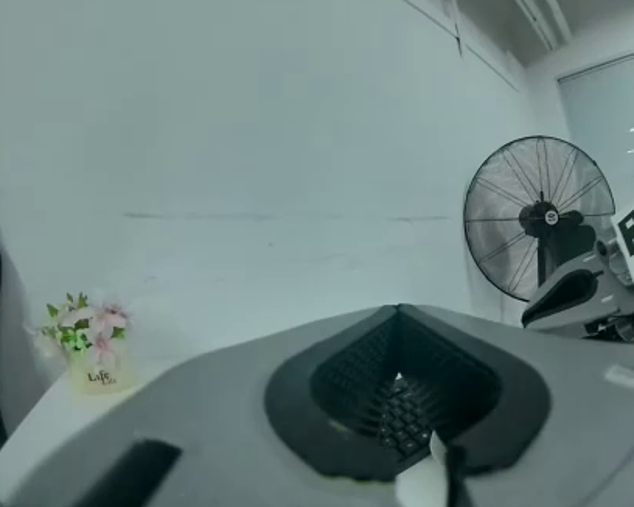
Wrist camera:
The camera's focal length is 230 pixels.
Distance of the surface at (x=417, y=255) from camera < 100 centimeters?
Yes.
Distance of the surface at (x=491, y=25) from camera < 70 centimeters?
No.
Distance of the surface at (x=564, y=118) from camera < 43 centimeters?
No.
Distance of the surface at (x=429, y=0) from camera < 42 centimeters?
No.
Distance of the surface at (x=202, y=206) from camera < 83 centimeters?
Yes.
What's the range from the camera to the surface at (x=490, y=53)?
Looks like 38.1 inches.
